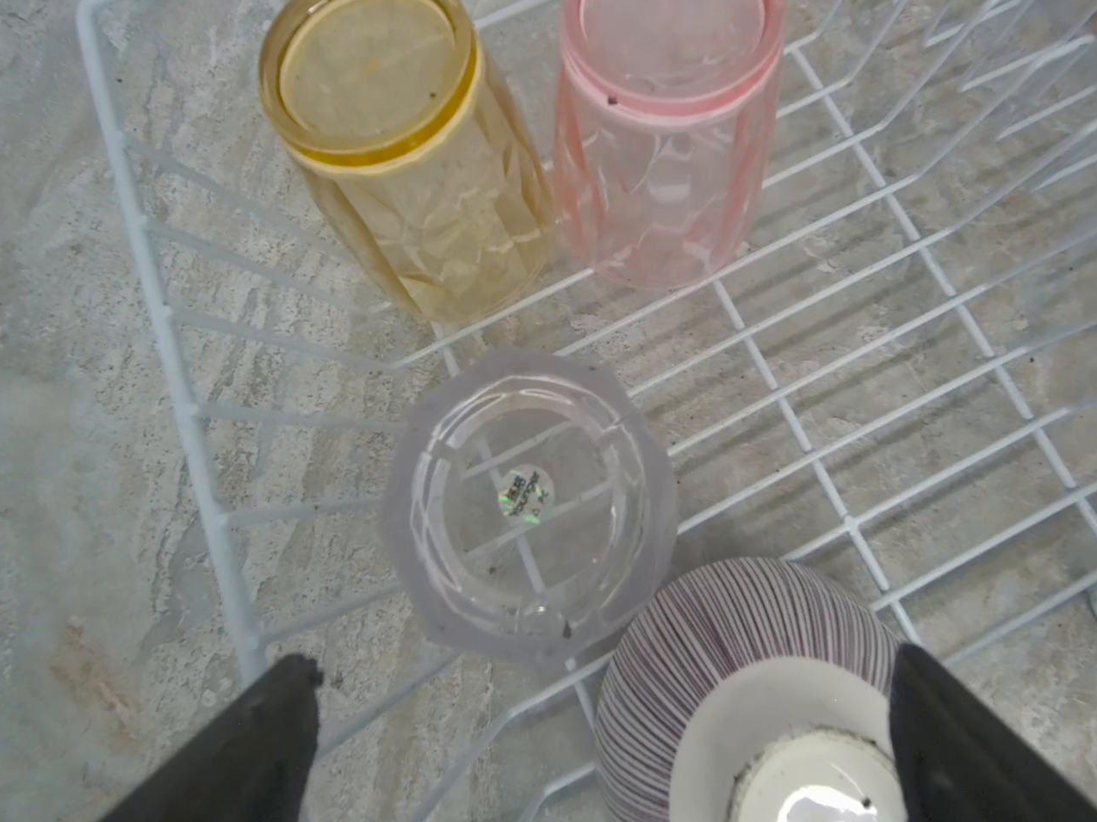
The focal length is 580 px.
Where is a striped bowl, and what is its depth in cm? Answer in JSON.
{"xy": [737, 613], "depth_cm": 16.6}
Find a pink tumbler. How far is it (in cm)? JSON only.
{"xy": [668, 83], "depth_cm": 15.5}
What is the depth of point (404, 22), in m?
0.164
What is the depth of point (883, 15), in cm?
29.2
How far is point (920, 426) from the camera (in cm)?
24.1
